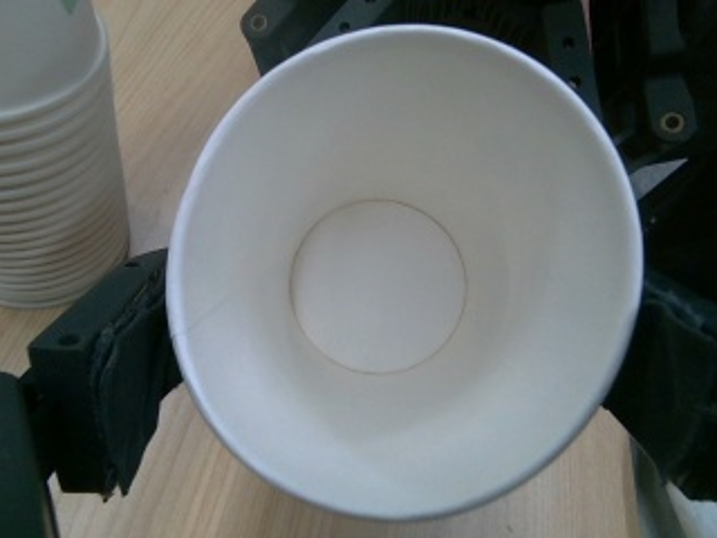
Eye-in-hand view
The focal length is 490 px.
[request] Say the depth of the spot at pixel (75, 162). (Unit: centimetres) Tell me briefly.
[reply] Roughly 14 cm from the viewpoint.
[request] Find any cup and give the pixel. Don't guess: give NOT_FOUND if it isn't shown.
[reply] (377, 285)
